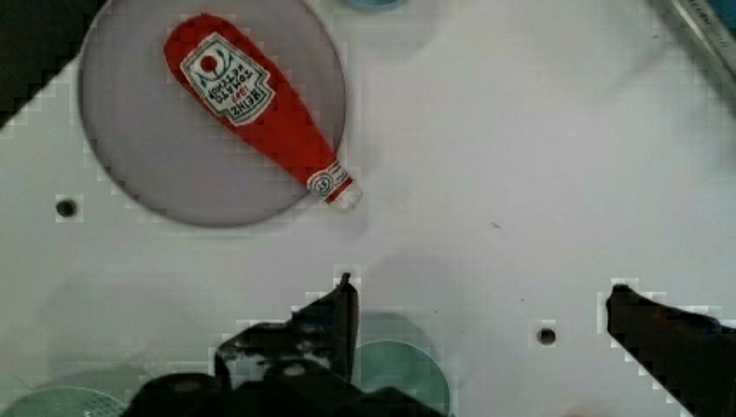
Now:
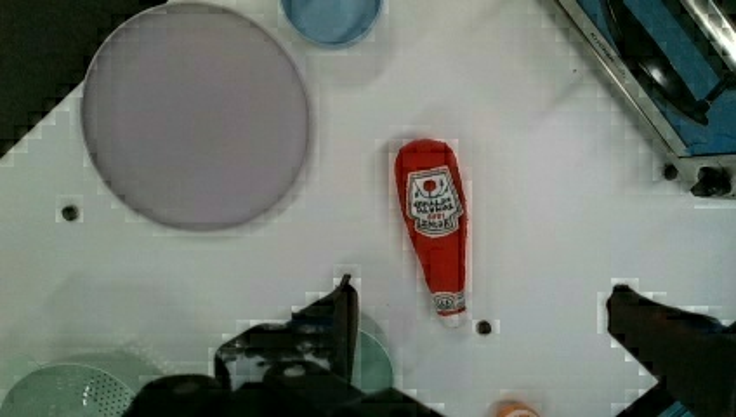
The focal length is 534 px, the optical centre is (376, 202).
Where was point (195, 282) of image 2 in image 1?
[100, 314]
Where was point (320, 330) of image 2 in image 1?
on the gripper
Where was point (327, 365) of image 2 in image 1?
on the gripper
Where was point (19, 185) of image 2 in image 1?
out of view
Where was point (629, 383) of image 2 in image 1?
out of view
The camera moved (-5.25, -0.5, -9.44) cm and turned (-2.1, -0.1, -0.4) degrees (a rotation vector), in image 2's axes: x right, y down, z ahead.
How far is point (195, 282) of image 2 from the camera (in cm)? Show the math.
Match in image 1: (100, 314)
Lens distortion: small
Without the rotation = (100, 314) rotated by (2.1, 0.1, 0.4) degrees = (102, 292)
Shift in x = 102 − 195 = -93 px
Pixels from centre = 102 − 376 = -274 px
Depth = (focal length × move right − pixels from centre × move ahead) ÷ shift = (534 × (-5.25) − (-274) × (-9.44)) ÷ (-93) = (-2803.5 − 2586.56) ÷ (-93) = -5390.06 ÷ (-93) = 58.0 cm
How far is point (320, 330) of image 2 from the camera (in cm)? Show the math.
Match in image 1: it moves with the camera, so can't triangulate
Depth by eye ≈ 12.3 cm
